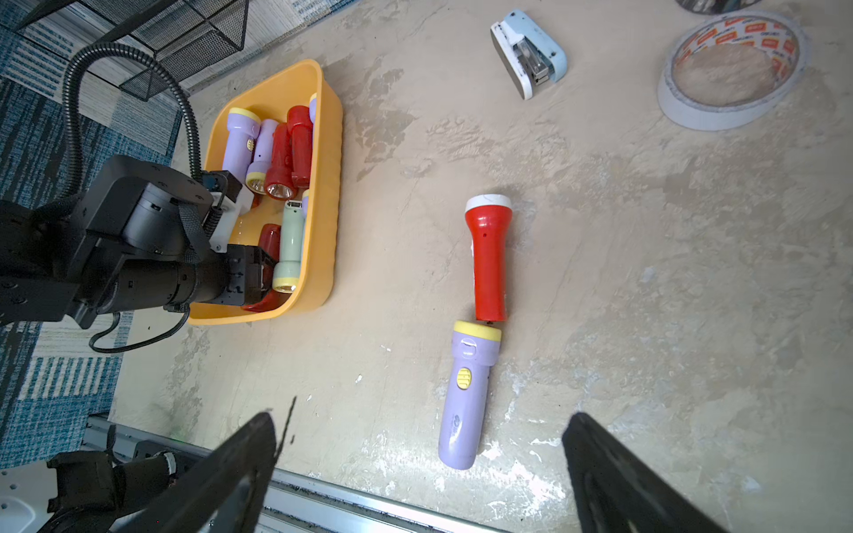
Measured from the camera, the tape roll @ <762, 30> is 25.5 cm away.
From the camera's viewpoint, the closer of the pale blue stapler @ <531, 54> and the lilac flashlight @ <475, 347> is the lilac flashlight.
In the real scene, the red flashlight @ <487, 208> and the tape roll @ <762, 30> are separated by 26.7 cm, point to point.
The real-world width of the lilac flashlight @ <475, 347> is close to 3.5 cm.
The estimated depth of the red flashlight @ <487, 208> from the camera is 29.3 cm.
